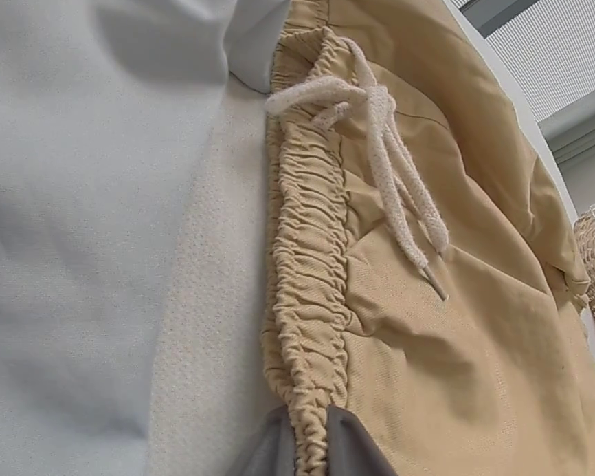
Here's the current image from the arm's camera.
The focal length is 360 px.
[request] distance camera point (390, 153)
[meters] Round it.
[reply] Close to 0.14 m.
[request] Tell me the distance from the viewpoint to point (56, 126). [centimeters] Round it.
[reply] Roughly 7 cm from the viewpoint.
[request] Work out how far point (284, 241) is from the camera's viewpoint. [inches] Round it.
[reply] Looks like 4 in.
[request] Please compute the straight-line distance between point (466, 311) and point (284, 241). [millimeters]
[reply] Close to 117 mm.
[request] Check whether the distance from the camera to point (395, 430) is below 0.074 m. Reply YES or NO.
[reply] NO
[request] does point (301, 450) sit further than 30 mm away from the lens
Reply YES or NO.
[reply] YES
